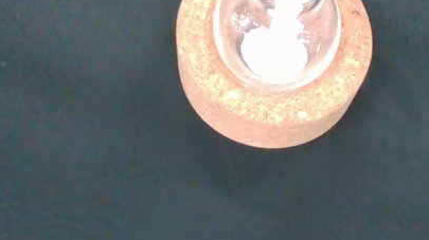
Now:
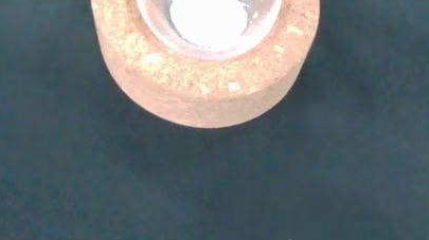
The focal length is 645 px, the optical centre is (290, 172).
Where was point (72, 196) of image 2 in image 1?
[166, 213]
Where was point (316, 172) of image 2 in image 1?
[373, 183]
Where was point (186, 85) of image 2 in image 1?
[262, 115]
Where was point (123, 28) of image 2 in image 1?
[206, 69]
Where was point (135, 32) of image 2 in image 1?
[216, 72]
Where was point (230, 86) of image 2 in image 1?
[299, 114]
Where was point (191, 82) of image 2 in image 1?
[266, 113]
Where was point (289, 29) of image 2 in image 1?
[347, 60]
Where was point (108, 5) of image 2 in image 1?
[192, 50]
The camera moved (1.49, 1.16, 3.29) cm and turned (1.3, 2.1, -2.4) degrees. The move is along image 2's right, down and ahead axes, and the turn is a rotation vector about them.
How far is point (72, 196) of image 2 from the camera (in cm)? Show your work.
In image 1: (166, 213)
Lens distortion: small
Without the rotation = (166, 213) rotated by (-1.3, -2.1, 2.4) degrees = (139, 222)
Shift in x = 139 - 72 = 67 px
Pixels from centre = 139 - 290 = -151 px
Depth = (focal length * move right - pixels from centre * move ahead) / shift = (645 * 1.49 - (-151) * 3.29) / 67 = (961.05 - (-496.79)) / 67 = 1457.84 / 67 = 21.8 cm
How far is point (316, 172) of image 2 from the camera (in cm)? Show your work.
In image 1: (373, 183)
Lens distortion: small
Without the rotation = (373, 183) rotated by (-1.3, -2.1, 2.4) degrees = (348, 201)
Shift in x = 348 - 316 = 32 px
Pixels from centre = 348 - 290 = 58 px
Depth = (focal length * move right - pixels from centre * move ahead) / shift = (645 * 1.49 - 58 * 3.29) / 32 = (961.05 - 190.82) / 32 = 770.23 / 32 = 24.1 cm
